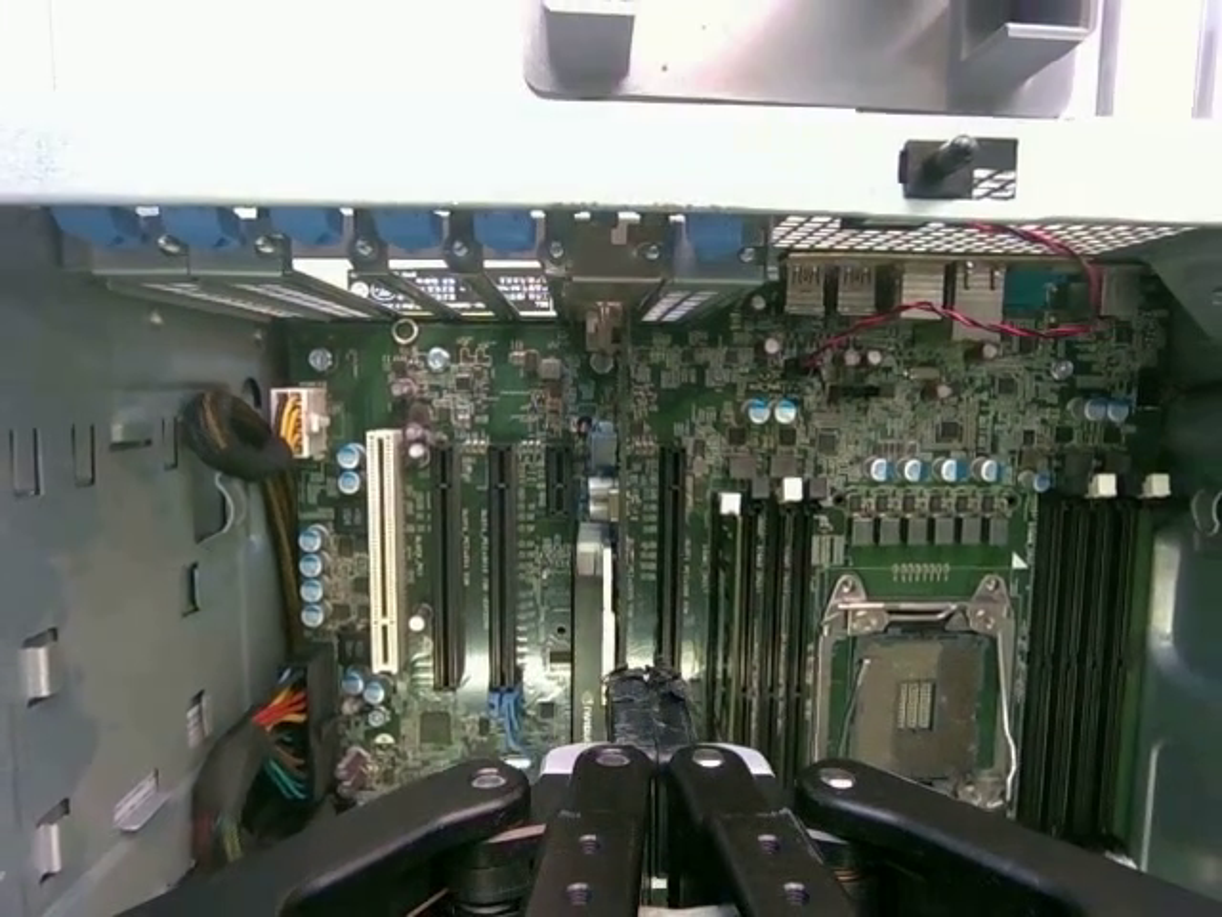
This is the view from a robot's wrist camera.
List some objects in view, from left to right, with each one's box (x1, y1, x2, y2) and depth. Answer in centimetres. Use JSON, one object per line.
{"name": "black cable bundle", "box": [181, 390, 306, 655], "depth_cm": 20.7}
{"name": "black cable bundle", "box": [191, 716, 271, 873], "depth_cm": 21.5}
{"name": "green motherboard", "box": [288, 292, 1163, 808], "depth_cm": 28.0}
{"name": "blue cable", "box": [489, 684, 525, 753], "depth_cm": 28.1}

